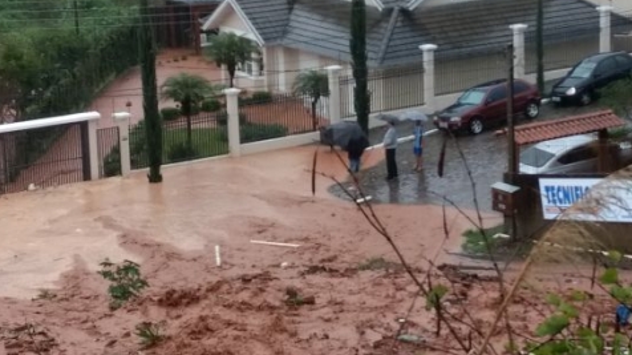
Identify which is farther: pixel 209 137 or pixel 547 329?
pixel 209 137

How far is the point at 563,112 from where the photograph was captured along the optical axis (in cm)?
3134

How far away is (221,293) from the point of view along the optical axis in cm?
1949

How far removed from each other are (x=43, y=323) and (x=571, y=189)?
709cm

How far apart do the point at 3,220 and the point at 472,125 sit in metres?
9.21

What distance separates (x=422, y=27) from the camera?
33733mm

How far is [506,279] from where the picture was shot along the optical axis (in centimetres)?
1762

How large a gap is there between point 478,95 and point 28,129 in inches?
340

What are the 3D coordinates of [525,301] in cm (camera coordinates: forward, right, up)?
(1406, 189, -112)

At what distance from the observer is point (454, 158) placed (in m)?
27.9

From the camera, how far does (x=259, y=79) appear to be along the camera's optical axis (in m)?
35.4

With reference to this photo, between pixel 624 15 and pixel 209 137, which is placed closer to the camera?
pixel 209 137

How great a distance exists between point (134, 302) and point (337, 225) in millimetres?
5316

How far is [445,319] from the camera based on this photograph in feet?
18.7

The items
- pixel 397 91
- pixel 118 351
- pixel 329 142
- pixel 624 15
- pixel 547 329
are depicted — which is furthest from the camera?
pixel 624 15

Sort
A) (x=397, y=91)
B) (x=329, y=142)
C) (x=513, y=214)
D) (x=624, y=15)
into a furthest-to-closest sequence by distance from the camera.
1. (x=624, y=15)
2. (x=397, y=91)
3. (x=329, y=142)
4. (x=513, y=214)

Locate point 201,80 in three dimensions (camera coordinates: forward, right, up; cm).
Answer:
(3208, -237, 200)

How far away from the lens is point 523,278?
185 inches

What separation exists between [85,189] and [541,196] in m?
9.25

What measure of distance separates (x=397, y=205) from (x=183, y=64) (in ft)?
58.0

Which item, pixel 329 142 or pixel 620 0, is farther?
pixel 620 0

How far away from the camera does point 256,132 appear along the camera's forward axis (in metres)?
30.2

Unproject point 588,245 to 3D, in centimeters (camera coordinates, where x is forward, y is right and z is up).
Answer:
(510, 90, -22)
